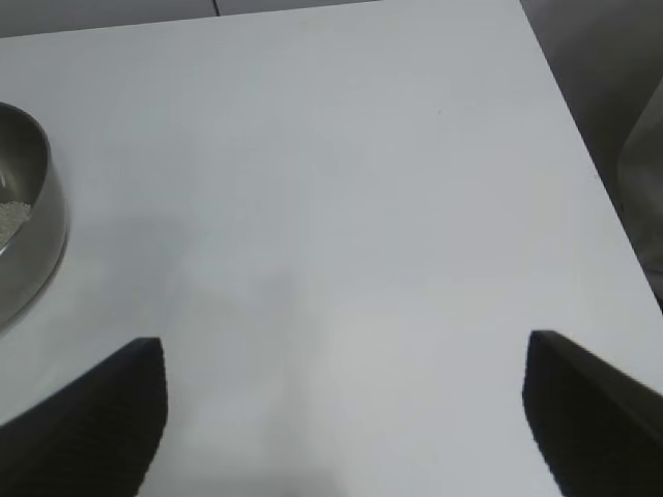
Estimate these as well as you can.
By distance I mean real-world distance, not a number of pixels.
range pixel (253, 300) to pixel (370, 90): 25 centimeters
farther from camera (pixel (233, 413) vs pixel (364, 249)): Pixel (364, 249)
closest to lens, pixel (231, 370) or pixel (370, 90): Pixel (231, 370)
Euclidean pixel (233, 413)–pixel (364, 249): 15 centimeters
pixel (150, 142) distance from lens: 47 centimeters
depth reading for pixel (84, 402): 9 centimeters
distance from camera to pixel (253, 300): 37 centimeters
